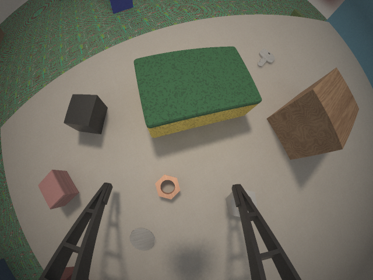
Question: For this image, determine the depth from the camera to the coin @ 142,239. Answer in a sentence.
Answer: That's 123 mm.

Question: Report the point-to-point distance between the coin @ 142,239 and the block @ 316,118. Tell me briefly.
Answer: About 189 mm.

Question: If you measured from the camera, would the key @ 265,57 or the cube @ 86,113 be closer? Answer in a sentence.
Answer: The nearer one is the cube.

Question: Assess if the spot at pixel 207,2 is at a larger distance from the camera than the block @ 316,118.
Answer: yes

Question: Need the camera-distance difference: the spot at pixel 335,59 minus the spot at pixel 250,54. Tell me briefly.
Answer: Close to 53 mm.

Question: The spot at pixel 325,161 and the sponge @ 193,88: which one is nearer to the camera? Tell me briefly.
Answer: Looks like the sponge @ 193,88.

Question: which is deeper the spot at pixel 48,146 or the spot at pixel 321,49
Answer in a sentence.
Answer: It's the spot at pixel 321,49.

